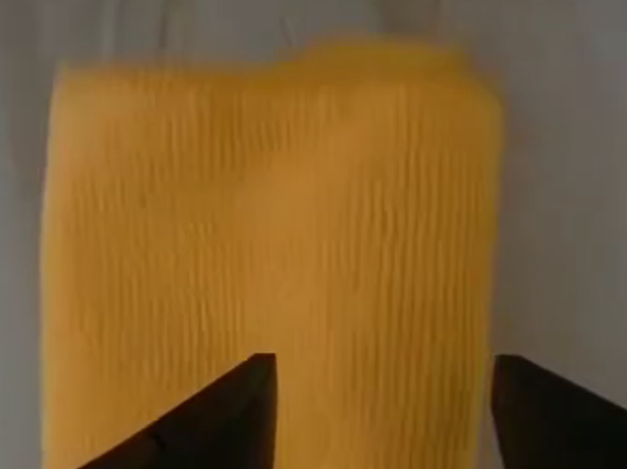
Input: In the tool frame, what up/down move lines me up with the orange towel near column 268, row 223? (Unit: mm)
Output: Up by 25 millimeters
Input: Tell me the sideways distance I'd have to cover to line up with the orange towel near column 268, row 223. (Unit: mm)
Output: Left by 25 millimeters
